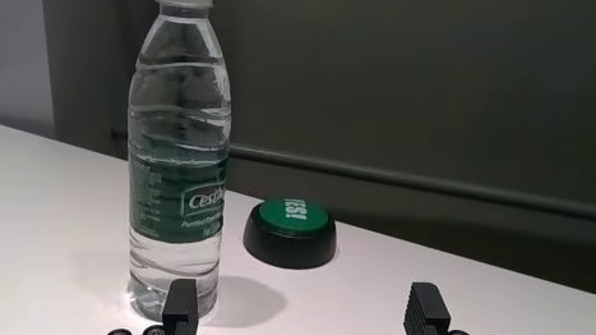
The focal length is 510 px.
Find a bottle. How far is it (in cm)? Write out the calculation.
Pixel: (180, 83)
Edge pixels: (129, 141), (227, 141)
Size in the image = 227 - 129 = 98 px
Physical size ≈ 5.8 cm
Depth = focal length · physical size / size in the image = 510 · 5.8 / 98 = 30.2 cm
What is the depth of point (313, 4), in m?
0.843
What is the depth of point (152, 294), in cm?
33.6
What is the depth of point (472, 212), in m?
0.948
